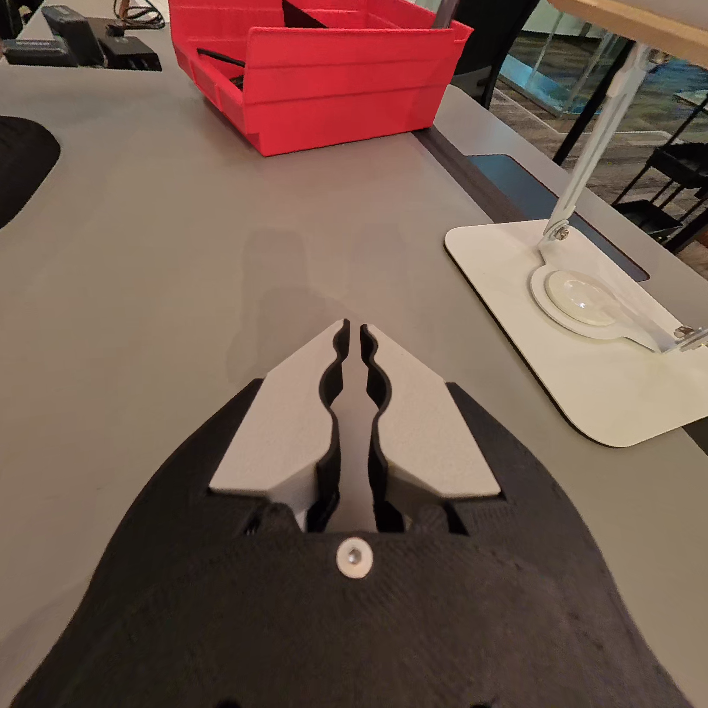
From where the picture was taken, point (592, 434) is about 0.19 m away.
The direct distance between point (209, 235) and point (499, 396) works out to 0.26 m.
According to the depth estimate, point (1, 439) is 0.15 m from the camera.
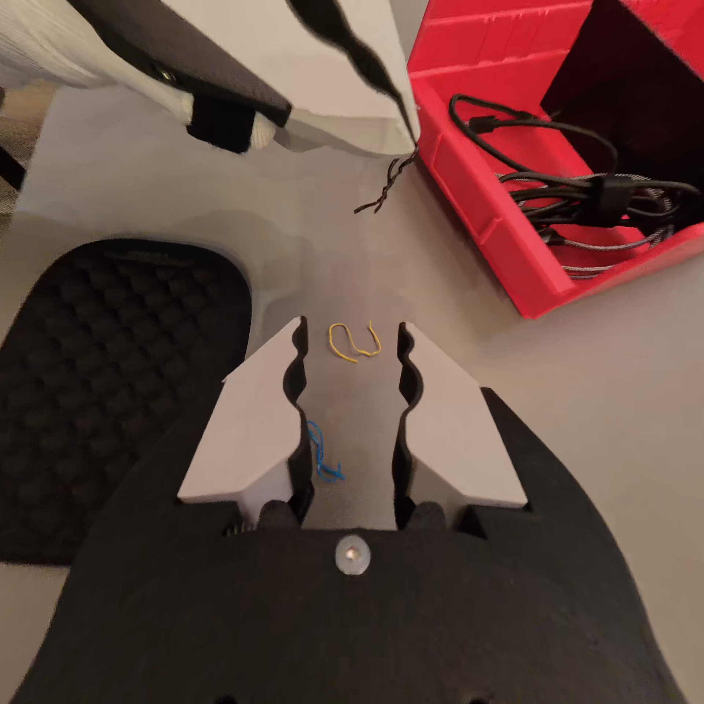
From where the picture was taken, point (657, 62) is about 0.20 m away.
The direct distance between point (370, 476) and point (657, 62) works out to 0.33 m.
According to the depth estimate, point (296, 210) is 0.23 m from the camera.
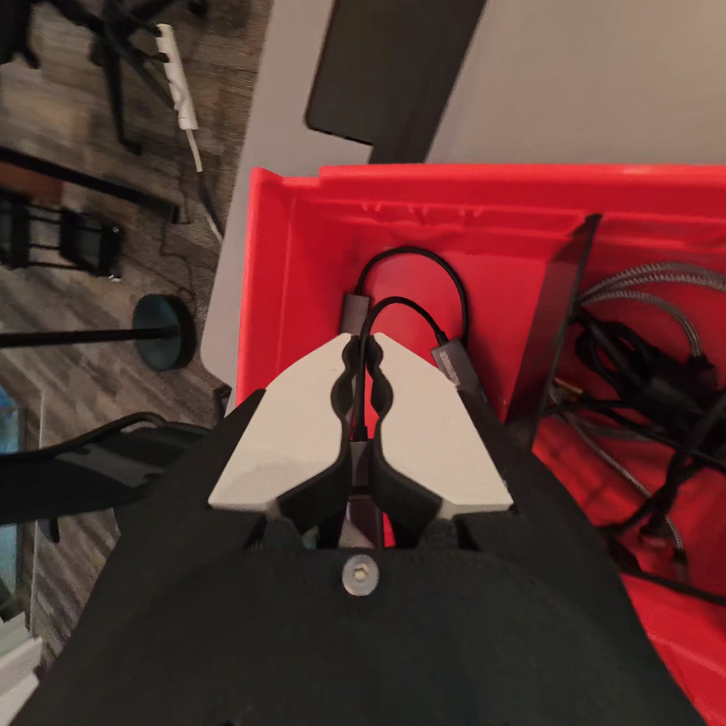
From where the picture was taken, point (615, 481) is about 0.20 m away.
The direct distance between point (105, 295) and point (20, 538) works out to 2.93 m.
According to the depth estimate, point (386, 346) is 0.11 m from the camera.
